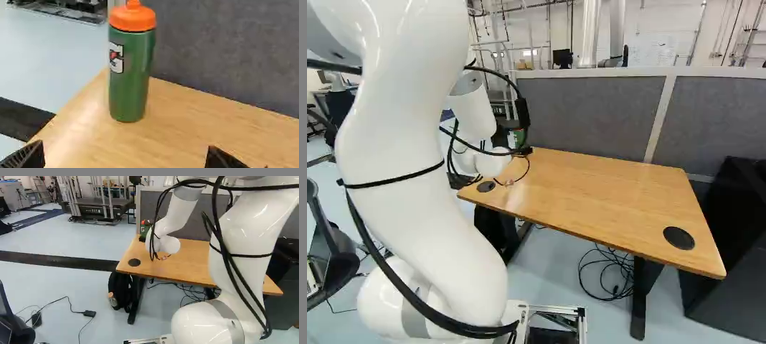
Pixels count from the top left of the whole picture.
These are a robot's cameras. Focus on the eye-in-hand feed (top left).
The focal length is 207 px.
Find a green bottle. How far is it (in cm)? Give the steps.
Location: (131, 70)
Endpoints: (108, 59), (151, 59)
Size in the image = 151 - 108 = 43 px
Real size ≈ 6.9 cm
Depth = focal length · real size / size in the image = 207 · 6.9 / 43 = 33.2 cm
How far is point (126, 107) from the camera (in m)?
0.391
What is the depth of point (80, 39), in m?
2.252
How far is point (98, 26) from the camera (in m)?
2.538
